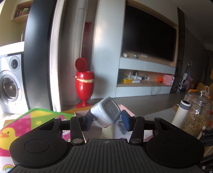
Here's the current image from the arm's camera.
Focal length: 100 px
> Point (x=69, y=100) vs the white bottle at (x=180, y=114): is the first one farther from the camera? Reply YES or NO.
YES
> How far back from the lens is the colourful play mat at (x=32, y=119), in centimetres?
31.8
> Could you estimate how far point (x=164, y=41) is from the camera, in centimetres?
190.0
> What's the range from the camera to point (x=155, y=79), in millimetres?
2448
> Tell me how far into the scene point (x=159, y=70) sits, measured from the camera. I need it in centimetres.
205.8
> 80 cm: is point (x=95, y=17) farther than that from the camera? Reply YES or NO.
YES
